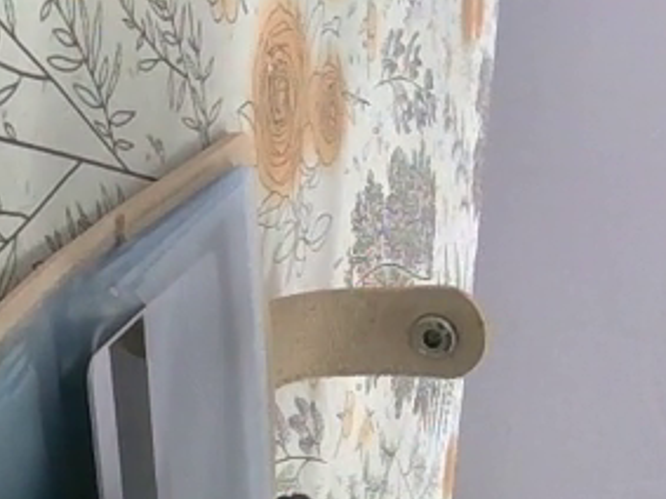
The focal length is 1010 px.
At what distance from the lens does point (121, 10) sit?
0.510 ft

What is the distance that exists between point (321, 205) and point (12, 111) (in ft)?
0.489

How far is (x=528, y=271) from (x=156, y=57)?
48.6 cm

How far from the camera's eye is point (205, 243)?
0.178 m

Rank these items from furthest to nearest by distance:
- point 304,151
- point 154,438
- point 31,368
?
1. point 304,151
2. point 154,438
3. point 31,368

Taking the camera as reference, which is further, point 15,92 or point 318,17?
point 318,17

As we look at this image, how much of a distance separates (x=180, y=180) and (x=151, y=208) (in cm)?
1.3

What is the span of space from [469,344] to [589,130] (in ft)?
1.419

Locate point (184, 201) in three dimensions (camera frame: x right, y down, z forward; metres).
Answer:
(-0.026, -0.008, 0.178)

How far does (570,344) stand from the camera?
62.0 centimetres

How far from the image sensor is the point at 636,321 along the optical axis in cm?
61.4

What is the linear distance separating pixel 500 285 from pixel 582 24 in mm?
159

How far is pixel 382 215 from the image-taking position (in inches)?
13.69

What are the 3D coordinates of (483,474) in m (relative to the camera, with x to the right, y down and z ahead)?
(0.091, 0.139, 0.625)

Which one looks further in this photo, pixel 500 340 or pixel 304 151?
pixel 500 340

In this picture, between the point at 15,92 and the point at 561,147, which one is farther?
the point at 561,147

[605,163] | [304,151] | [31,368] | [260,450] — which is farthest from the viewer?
[605,163]

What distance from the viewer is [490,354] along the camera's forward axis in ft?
2.069

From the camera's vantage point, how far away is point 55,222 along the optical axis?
0.456 ft

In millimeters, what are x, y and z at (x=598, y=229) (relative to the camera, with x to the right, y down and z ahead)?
(154, -9, 623)

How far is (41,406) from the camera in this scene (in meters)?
0.127

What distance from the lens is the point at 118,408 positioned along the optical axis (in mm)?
139

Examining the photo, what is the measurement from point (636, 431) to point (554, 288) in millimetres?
97
